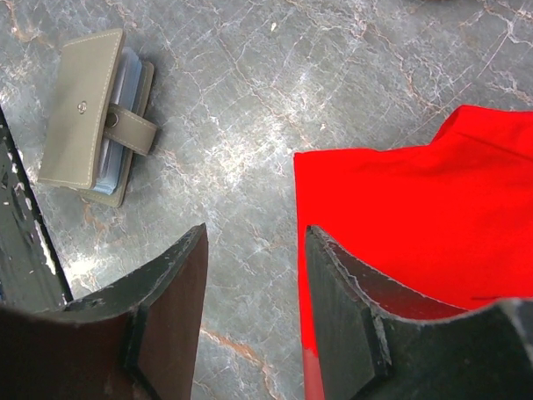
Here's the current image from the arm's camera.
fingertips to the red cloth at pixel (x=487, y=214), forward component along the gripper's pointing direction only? About 2.1 centimeters.
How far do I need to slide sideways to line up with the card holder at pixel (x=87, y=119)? Left by 10.7 centimeters.
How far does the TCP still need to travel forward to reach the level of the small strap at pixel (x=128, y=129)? About 10.3 centimeters.
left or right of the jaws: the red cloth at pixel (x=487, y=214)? Right.
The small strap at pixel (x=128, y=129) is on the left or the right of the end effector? Left.
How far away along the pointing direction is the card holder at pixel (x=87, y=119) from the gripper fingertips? About 10.4 centimeters.
